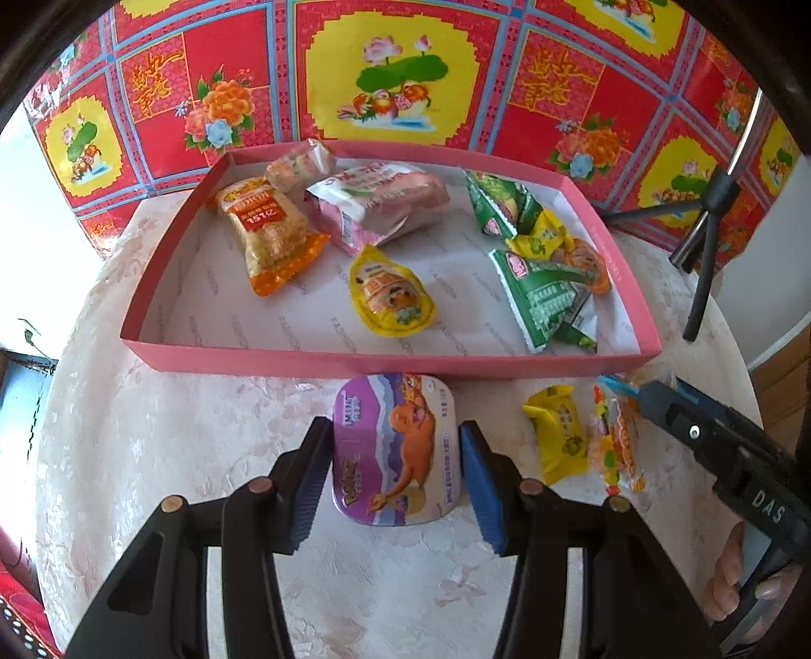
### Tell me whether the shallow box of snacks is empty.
No, the box has several wrapped snacks in it.

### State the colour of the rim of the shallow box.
The rim of the box is pinkish red.

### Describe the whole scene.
A shallow box with assorted wrapped snacks sits on a pale, marble-patterned tabletop, in front of a brightly patterned floral covering. Black gripper jaws are positioned around a rounded container with a cartoon picture, and two more small wrapped items lie to its right. Part of a hand is visible at the right edge.

